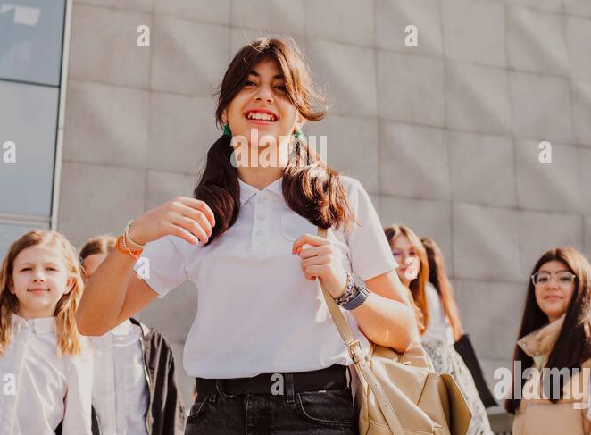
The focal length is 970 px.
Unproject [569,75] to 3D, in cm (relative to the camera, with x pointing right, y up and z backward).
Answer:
(388, 202, -1373)

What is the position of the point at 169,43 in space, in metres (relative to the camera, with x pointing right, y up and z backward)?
(-1.57, 2.16, -11.93)

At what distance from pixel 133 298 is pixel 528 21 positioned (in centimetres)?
1268

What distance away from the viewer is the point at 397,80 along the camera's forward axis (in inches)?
505

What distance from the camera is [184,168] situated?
11662mm

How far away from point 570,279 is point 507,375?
8762 millimetres

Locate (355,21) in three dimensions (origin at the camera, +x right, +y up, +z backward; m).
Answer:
(0.80, 2.61, -12.86)

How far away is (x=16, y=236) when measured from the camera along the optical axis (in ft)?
35.9

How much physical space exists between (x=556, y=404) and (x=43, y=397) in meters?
1.85

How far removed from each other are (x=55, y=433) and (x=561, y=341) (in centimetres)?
185

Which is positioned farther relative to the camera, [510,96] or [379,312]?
[510,96]

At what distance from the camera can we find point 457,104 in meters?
13.1

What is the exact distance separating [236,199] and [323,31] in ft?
36.0

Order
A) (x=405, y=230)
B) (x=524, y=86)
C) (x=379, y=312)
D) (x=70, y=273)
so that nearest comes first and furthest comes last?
(x=379, y=312) → (x=70, y=273) → (x=405, y=230) → (x=524, y=86)

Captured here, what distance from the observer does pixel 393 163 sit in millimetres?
12550

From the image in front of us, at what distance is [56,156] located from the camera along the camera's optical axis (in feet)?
36.7

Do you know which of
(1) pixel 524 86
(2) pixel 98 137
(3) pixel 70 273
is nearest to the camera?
(3) pixel 70 273

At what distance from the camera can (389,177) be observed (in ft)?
40.9

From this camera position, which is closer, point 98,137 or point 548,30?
point 98,137

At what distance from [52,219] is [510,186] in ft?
19.8

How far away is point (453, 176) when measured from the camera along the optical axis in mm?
12772

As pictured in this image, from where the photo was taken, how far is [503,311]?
41.0 ft

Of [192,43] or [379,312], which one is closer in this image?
[379,312]
